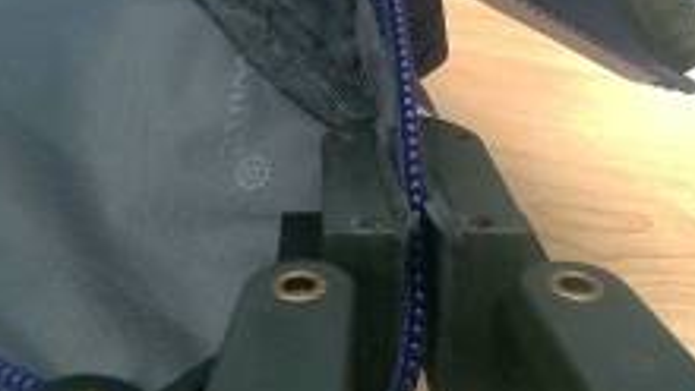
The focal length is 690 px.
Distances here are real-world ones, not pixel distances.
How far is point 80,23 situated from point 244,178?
6.6 centimetres

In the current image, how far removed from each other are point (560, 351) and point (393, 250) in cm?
2.2

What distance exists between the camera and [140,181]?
0.436 ft

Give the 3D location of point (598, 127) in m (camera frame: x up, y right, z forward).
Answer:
(0.024, 0.087, 0.239)

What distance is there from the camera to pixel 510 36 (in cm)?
27.1

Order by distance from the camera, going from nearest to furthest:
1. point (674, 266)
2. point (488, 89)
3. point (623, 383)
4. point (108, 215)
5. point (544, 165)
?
1. point (623, 383)
2. point (108, 215)
3. point (674, 266)
4. point (544, 165)
5. point (488, 89)

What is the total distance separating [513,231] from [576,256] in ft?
0.47

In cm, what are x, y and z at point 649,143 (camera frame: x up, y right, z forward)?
(1.8, 10.2, 23.3)

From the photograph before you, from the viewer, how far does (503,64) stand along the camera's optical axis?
0.26 m

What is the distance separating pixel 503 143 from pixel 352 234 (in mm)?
172

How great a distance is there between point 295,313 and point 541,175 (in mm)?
178

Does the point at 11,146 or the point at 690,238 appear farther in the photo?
the point at 690,238

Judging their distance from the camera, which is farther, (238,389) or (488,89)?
(488,89)

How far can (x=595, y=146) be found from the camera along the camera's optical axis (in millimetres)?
235

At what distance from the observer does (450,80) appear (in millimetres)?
260

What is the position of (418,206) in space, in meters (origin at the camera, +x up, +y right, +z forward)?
(-0.001, 0.009, 0.087)

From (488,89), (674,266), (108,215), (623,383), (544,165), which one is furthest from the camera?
(488,89)

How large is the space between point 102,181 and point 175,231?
22mm

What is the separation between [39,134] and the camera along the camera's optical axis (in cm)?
14.8

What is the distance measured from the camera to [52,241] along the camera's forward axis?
0.425 ft

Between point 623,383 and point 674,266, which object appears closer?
point 623,383

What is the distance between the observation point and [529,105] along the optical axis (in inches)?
9.80

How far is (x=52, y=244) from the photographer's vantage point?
0.13 m
